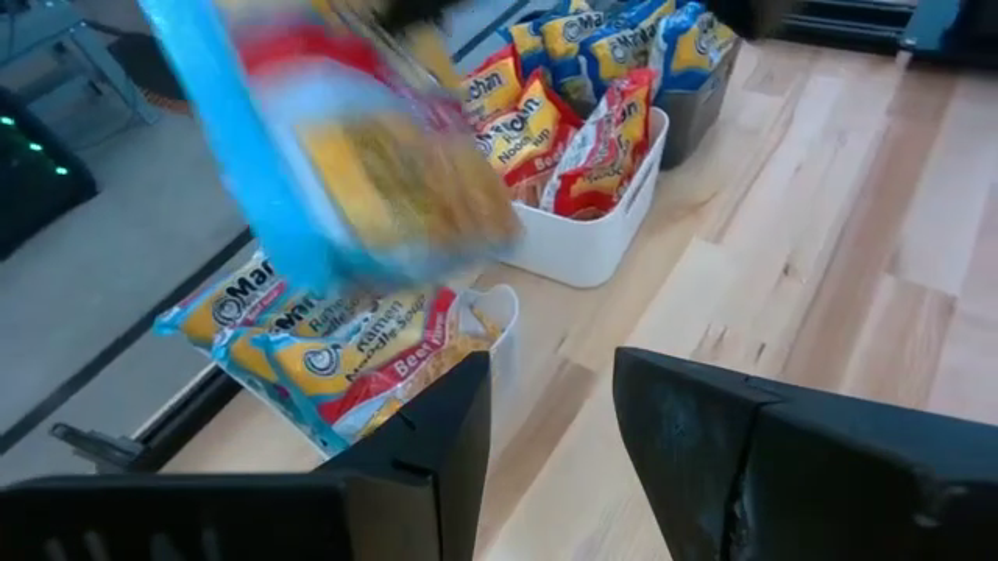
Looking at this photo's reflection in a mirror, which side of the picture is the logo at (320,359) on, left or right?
Right.

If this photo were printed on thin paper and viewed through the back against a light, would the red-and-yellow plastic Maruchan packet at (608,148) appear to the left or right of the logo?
Left.

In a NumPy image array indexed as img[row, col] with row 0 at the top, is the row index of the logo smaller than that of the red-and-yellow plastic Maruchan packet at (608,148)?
No.

